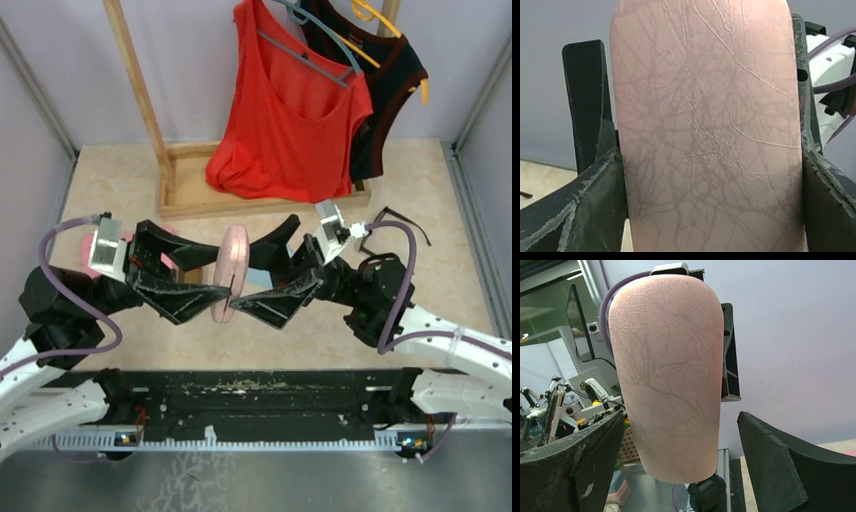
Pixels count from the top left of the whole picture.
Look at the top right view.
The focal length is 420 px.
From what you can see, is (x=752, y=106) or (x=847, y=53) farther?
(x=847, y=53)

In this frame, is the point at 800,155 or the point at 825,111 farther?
the point at 825,111

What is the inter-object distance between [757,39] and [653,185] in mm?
58

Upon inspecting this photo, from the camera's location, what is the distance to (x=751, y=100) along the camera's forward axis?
127mm

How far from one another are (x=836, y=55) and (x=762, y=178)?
0.388 metres

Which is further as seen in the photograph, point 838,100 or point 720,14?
point 838,100

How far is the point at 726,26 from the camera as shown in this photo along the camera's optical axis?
0.125m

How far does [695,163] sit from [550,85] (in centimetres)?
81.6

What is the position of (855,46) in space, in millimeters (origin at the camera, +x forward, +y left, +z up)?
(485, -203, 97)

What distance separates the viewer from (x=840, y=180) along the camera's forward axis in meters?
0.110

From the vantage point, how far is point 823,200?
0.112 metres

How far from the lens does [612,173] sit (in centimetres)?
12.7

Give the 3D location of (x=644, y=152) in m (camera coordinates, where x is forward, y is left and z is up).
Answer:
(0.136, 0.014, -0.008)

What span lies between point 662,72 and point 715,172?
0.115ft

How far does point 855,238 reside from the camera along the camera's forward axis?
0.086 m

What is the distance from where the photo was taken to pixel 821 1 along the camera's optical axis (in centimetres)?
73.4

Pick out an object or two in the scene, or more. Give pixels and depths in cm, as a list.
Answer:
- case (709, 161): 13.0 cm

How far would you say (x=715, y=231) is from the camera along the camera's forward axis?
0.439 ft
